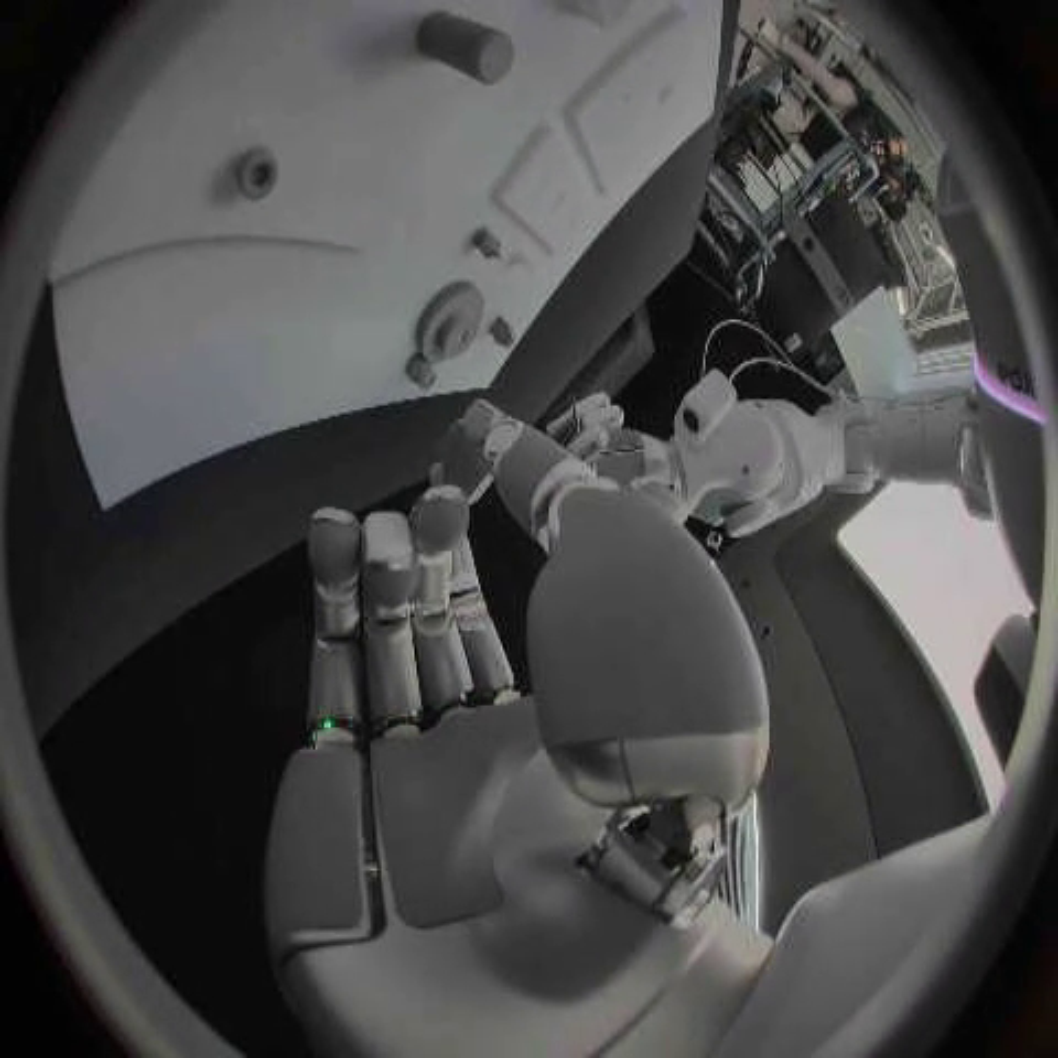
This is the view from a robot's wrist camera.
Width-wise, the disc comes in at 5.8 centimetres.
